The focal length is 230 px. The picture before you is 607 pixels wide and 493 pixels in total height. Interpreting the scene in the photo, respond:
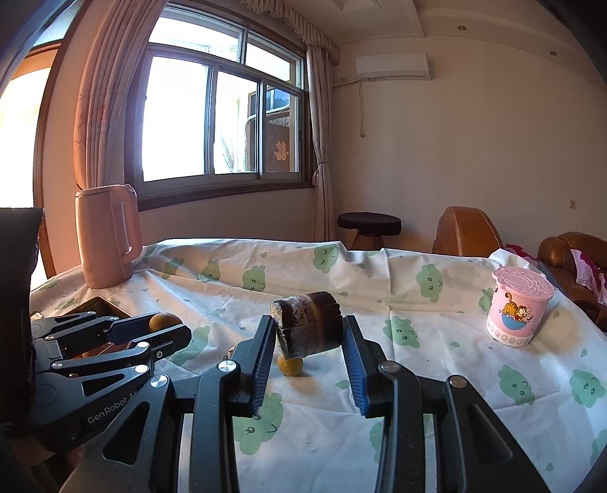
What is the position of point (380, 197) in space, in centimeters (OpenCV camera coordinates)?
(78.1, -67.0, 230.6)

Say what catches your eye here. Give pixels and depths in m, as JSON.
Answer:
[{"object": "brown round fruit", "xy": [162, 321], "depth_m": 0.149}, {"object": "dark cut chunk", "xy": [309, 328], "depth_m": 0.106}]

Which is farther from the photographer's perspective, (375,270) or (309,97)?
(309,97)

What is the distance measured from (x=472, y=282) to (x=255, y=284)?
36.5cm

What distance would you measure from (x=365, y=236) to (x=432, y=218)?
2.528ft

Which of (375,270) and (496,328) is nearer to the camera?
(496,328)

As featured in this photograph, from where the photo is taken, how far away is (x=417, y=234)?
86.85 inches

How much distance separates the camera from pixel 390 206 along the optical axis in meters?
2.278

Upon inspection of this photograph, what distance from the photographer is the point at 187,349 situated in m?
0.233

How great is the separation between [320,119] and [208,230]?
153.3cm

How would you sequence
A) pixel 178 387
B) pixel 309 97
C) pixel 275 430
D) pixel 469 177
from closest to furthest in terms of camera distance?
pixel 178 387 < pixel 275 430 < pixel 469 177 < pixel 309 97

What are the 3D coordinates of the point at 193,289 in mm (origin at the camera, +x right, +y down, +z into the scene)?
(-193, 48, 366)

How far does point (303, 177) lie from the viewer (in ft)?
7.388

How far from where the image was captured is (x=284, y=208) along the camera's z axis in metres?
2.024

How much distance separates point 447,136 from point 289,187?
5.463 feet

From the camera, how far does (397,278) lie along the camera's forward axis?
33.9 centimetres

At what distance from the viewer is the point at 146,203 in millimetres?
1012

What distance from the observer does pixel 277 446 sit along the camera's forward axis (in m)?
0.134
